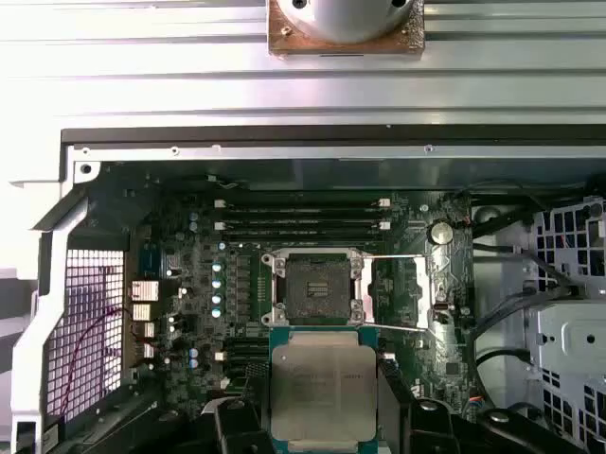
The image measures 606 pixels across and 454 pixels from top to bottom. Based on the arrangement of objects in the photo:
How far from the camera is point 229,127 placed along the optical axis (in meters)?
0.203

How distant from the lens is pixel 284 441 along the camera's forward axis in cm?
14.9

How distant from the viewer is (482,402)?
32.5 cm

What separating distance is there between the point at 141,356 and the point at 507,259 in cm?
34.9

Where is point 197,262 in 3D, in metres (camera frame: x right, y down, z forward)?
(-0.096, 0.029, 0.349)

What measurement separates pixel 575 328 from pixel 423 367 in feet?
0.414

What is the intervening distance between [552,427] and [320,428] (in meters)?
0.285

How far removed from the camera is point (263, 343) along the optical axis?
0.339 metres

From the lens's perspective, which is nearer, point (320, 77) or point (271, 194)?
point (271, 194)

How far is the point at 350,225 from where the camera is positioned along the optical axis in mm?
346

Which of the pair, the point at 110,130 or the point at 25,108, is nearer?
the point at 110,130

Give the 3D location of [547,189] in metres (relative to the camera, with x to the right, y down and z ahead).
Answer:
(0.225, -0.038, 0.339)

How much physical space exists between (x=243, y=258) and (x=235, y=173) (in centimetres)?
8.3

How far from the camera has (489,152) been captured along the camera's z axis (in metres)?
0.200

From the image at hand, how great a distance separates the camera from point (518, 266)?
356mm

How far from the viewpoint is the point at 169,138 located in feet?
0.668

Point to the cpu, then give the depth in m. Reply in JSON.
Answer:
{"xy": [324, 392], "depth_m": 0.150}

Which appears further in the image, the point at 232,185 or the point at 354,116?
the point at 354,116
